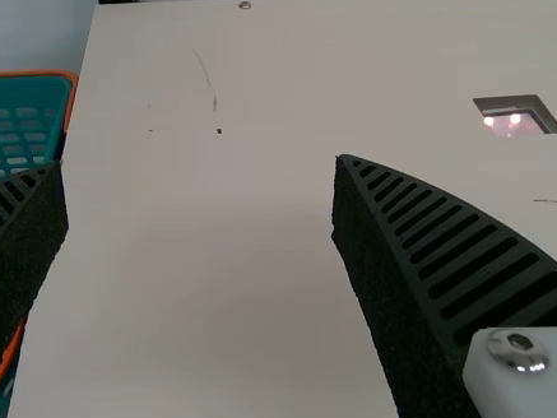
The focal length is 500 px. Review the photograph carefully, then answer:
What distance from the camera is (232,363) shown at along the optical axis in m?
0.301

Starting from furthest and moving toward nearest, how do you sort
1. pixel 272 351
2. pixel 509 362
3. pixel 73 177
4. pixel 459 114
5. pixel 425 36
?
1. pixel 425 36
2. pixel 459 114
3. pixel 73 177
4. pixel 272 351
5. pixel 509 362

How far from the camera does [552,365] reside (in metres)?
0.071

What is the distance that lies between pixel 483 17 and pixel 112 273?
0.474 metres

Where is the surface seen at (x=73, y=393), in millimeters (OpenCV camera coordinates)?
(-118, 105, 284)

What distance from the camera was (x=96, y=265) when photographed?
33.6cm

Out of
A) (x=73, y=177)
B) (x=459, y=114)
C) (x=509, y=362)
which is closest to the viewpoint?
(x=509, y=362)

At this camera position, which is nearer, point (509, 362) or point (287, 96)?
point (509, 362)

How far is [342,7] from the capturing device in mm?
554

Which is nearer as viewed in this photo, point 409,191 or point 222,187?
point 409,191

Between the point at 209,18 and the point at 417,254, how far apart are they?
494mm

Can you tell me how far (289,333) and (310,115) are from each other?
205 millimetres

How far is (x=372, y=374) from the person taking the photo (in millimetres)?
302

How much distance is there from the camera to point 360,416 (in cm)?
28.8

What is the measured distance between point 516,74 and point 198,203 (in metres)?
0.334

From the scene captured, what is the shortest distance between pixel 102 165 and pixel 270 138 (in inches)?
5.59

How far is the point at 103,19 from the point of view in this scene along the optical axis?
519 millimetres

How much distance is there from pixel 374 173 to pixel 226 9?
479mm

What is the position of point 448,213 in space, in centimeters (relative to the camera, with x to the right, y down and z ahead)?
(3.4, 0.1, 10.6)

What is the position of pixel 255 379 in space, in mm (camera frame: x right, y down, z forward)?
(-14, 98, 297)

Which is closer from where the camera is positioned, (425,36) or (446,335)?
(446,335)

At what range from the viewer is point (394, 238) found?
0.101m

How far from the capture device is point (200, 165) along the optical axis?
400 millimetres
